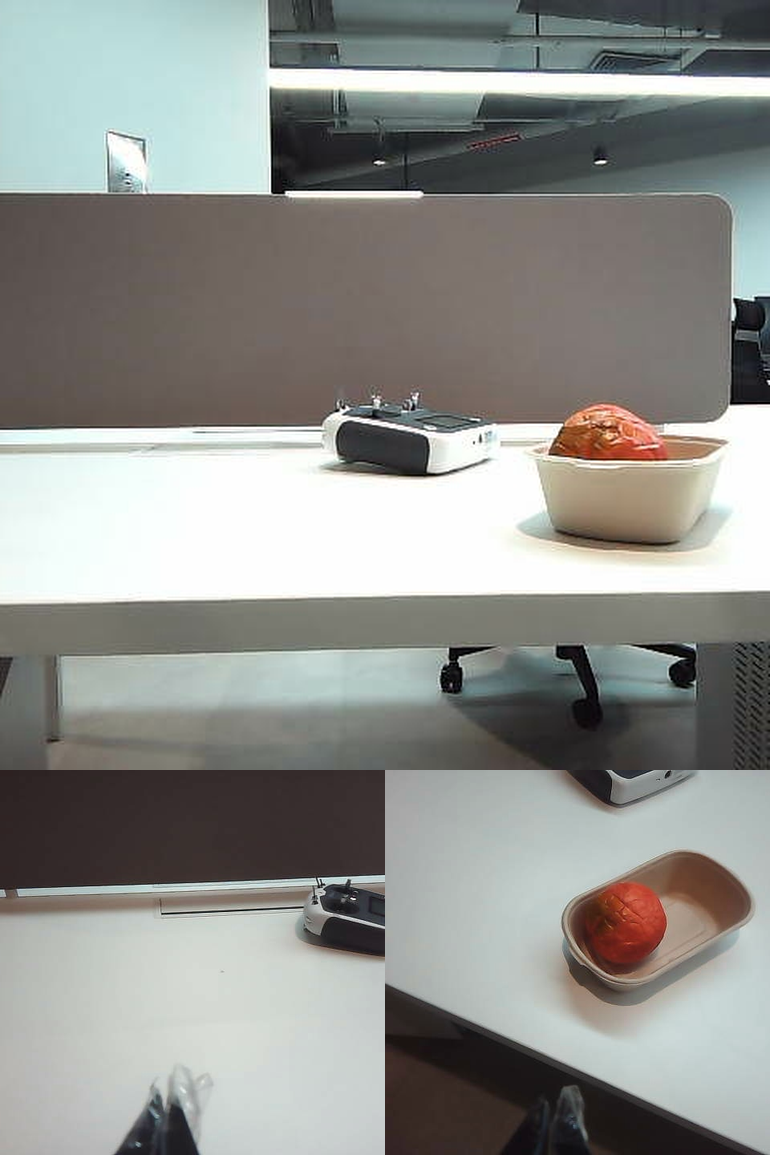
Q: Which of the two, the lunchbox at pixel (719, 882) or the orange at pixel (625, 922), is further from the camera?
(A) the orange
(B) the lunchbox
A: B
Q: How much distance separates the camera from pixel (421, 1103)?
(A) 102.9 cm
(B) 154.5 cm
A: A
Q: Pixel (421, 1103) from pixel (491, 970), distance?
(A) 56.0 cm
(B) 24.6 cm
(C) 84.5 cm
(D) 37.1 cm
A: C
Q: Find which of pixel (626, 808) and pixel (558, 1040) lies farther from the camera.
(A) pixel (558, 1040)
(B) pixel (626, 808)
A: B
Q: In this picture, how far from the camera is pixel (683, 1075)?
(A) 62.6 cm
(B) 30.7 cm
(C) 15.1 cm
A: B
Q: Work out how far pixel (491, 970) is from the camera's viewpoint.
(A) 21.4 cm
(B) 12.7 cm
(C) 7.6 cm
(D) 35.9 cm
A: D
